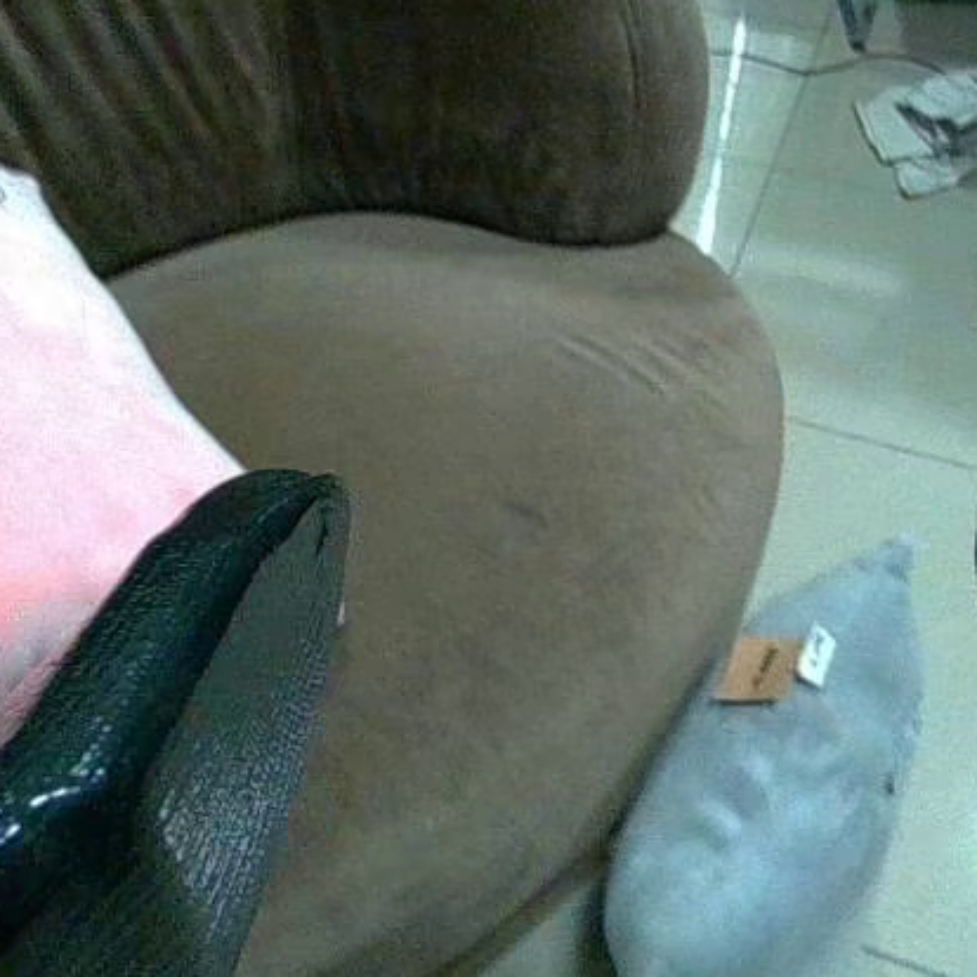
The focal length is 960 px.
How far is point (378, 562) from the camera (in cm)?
50.0
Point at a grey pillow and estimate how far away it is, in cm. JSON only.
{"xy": [770, 775], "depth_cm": 45.7}
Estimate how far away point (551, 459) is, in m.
0.556
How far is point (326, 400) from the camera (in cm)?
58.4
